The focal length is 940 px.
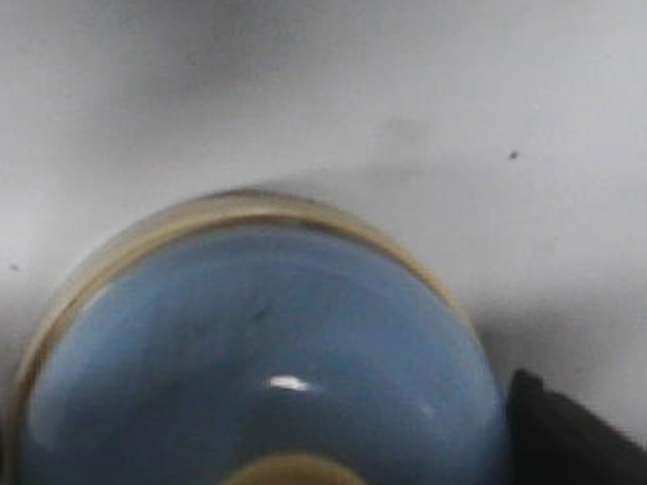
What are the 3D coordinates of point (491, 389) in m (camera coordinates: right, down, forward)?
(0.019, 0.017, 0.109)

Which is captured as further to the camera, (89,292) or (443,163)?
(443,163)

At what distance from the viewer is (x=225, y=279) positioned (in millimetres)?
99

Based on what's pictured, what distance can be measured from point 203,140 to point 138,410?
0.046 meters

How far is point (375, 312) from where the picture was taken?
0.332ft

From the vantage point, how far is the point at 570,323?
0.140 metres

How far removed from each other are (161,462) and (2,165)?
0.051 meters

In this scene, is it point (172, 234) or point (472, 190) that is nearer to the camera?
point (172, 234)

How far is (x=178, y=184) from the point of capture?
0.128 metres

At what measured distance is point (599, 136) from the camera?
137 mm

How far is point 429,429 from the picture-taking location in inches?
3.95

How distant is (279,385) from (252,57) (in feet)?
0.169

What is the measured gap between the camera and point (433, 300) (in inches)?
4.35

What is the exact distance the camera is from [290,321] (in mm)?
98

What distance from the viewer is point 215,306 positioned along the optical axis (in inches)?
3.84

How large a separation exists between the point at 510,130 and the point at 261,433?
2.45 inches

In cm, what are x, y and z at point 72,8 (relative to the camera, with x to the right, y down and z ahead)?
(-3.3, -3.1, 12.3)

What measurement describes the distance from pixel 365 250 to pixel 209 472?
0.031 m

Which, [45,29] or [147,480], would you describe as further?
[45,29]

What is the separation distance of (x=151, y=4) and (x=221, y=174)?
0.024 meters

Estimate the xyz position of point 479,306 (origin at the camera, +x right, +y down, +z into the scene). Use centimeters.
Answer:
(2.2, 0.9, 13.8)
